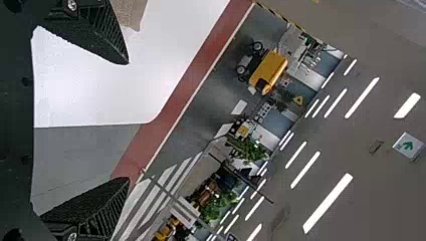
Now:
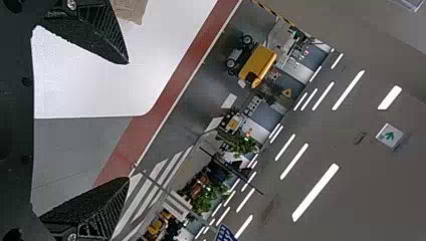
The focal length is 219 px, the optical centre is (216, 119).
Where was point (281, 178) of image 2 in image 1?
[292, 187]
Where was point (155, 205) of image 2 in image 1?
[162, 211]
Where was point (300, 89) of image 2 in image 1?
[312, 96]
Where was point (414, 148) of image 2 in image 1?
out of view
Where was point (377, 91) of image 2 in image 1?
[393, 99]
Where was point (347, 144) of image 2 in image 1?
[361, 153]
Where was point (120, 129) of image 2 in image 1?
[128, 135]
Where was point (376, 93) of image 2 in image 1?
[392, 101]
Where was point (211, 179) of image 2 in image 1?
[220, 185]
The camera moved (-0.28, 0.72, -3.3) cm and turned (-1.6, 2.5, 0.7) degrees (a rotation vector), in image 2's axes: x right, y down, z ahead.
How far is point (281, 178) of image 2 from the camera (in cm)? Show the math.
Same point in image 1: (292, 187)
Lens distortion: small
With the camera's turn undone = (292, 187) rotated by (1.6, -2.5, -0.7) degrees = (282, 179)
Disparity in x = 282 - 281 = 1 px, too small to triangulate
Depth by eye ~ 644.0 cm
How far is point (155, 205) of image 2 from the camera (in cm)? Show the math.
Same point in image 1: (162, 211)
Lens distortion: small
With the camera's turn undone = (162, 211) rotated by (1.6, -2.5, -0.7) degrees = (154, 206)
Disparity in x = 154 - 155 = -1 px, too small to triangulate
Depth by eye ~ 677.8 cm
